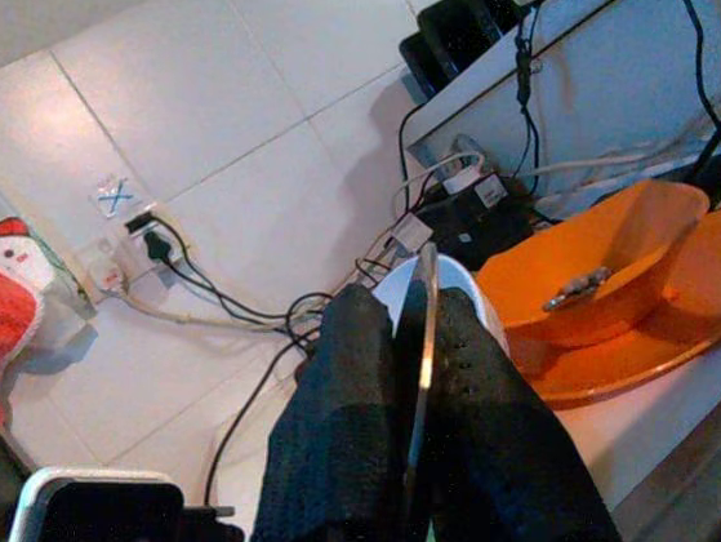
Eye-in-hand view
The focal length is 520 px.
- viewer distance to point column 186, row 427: 0.755 m.
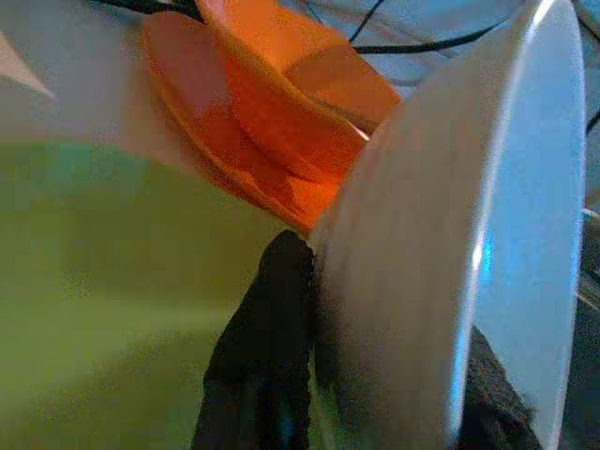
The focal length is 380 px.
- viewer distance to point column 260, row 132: 0.200 m.
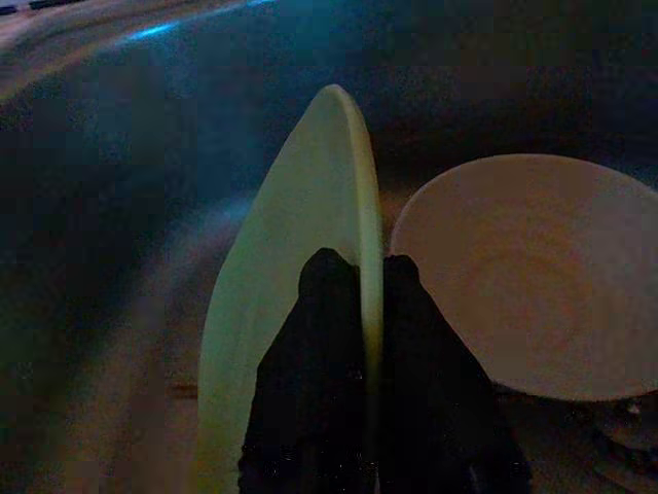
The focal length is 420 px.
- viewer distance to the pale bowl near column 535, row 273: 0.286 m.
